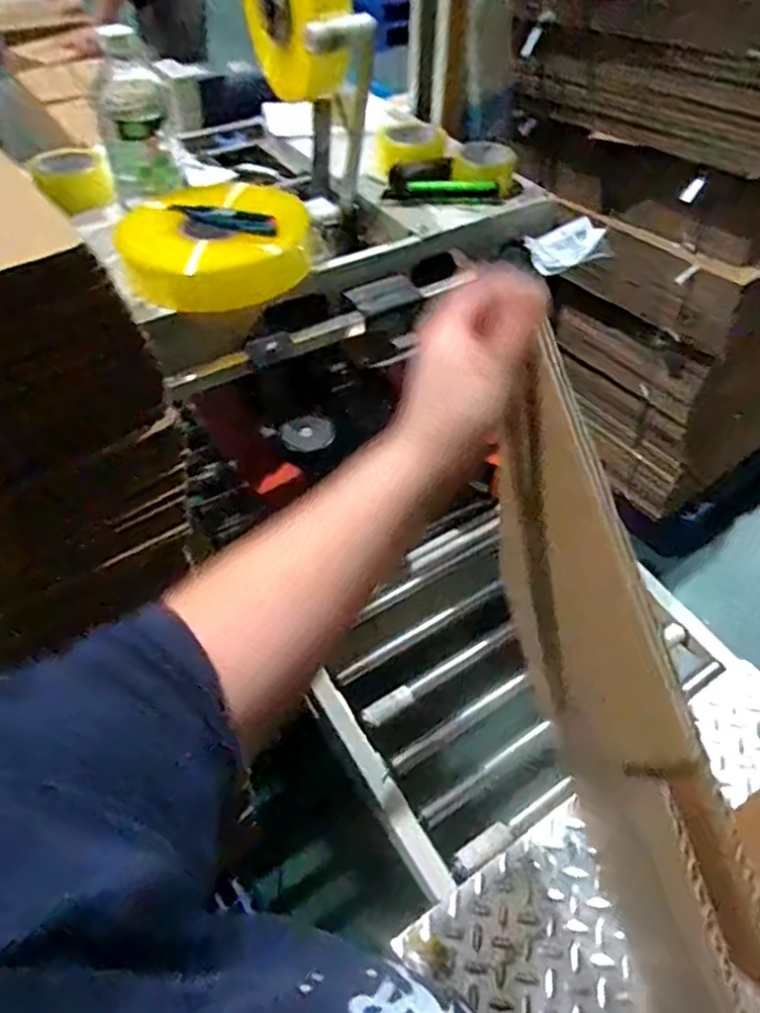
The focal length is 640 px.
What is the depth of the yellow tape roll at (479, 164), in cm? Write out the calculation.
Edge pixels: (453, 156), (514, 173)
Actual size ≈ 9.7 cm
Size in the image = √((514 − 453)² + (173 − 156)²) = 63 px
Depth = focal length × actual size / size in the image = 640 × 9.7 / 63 = 98.5 cm
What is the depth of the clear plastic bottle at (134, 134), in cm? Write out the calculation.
Edge pixels: (123, 66), (154, 198)
Actual size ≈ 17.3 cm
Size in the image = √((154 − 123)² + (198 − 66)²) = 136 px
Depth = focal length × actual size / size in the image = 640 × 17.3 / 136 = 81.4 cm
